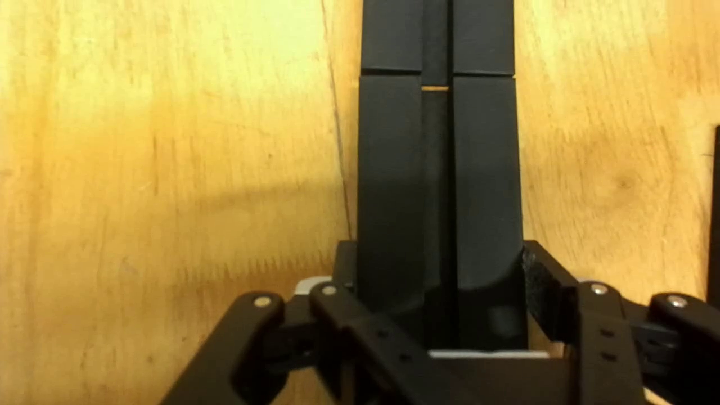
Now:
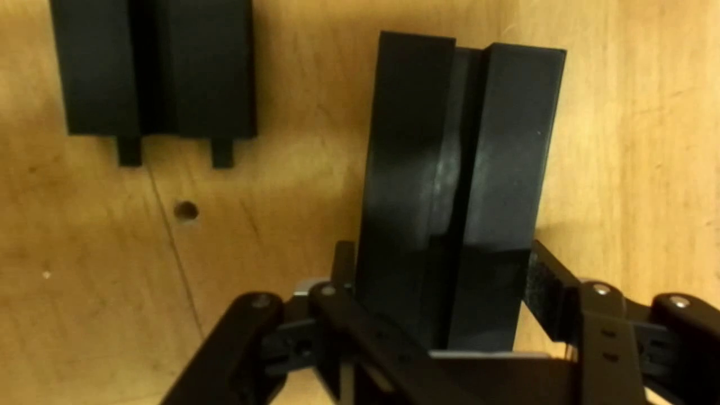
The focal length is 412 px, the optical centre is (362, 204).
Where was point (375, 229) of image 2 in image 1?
moved
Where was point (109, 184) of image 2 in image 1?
out of view
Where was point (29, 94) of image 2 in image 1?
hidden
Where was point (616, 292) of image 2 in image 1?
on the gripper
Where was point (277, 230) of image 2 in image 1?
out of view
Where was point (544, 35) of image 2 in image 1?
out of view
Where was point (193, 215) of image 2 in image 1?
out of view
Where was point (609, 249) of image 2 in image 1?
out of view
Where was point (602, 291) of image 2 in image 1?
on the gripper
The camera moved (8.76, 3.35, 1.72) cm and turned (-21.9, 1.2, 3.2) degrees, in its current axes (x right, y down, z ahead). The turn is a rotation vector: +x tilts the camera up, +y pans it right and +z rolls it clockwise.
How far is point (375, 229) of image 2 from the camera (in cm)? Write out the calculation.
In image 1: it moved, so can't triangulate
Estimated depth ≈ 15.5 cm
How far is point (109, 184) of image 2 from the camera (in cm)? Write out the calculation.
In image 1: out of view, so can't triangulate
Estimated depth ≈ 16.4 cm
